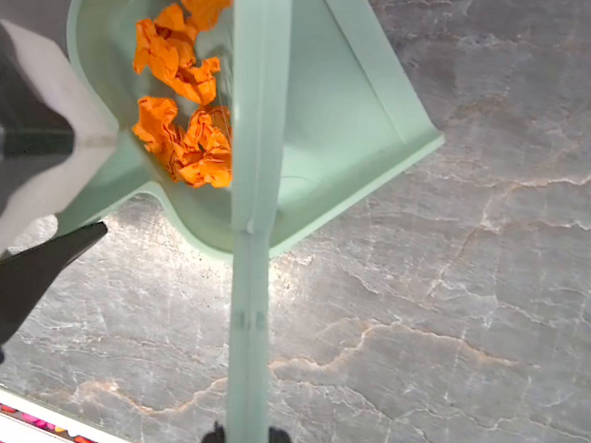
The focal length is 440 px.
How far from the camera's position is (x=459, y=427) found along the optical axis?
269 mm

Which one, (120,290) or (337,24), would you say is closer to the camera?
(337,24)

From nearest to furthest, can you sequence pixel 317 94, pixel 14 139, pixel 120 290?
pixel 14 139 → pixel 317 94 → pixel 120 290

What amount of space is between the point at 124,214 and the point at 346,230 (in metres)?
0.121

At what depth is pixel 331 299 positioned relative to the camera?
0.808 feet

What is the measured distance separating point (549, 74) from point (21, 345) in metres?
0.319

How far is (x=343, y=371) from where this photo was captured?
0.260 m

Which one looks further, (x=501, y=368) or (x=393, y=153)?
(x=501, y=368)

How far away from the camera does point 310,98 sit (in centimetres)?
21.3

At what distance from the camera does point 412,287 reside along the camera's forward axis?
244 mm

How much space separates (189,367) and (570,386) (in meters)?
0.211

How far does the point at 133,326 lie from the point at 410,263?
0.527 ft

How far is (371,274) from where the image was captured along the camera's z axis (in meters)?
0.242

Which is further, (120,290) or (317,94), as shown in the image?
(120,290)

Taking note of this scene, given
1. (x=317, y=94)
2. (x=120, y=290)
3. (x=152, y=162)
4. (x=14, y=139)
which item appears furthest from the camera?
(x=120, y=290)

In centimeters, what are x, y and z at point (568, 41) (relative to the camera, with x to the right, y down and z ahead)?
(11.9, -7.5, 20.9)

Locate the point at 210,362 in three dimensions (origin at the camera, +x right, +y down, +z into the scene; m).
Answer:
(-0.052, 0.078, 0.259)

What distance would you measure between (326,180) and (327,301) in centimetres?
6.4

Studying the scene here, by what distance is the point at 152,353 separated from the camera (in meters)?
0.258

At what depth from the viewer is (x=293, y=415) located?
0.269 metres

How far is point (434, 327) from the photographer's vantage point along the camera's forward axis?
0.822 feet

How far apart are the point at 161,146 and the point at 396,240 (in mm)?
127

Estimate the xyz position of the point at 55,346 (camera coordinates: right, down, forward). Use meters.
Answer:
(-0.150, 0.073, 0.258)
